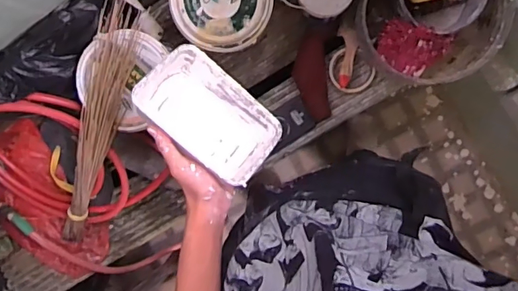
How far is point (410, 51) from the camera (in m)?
0.814
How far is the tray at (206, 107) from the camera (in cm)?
58.8
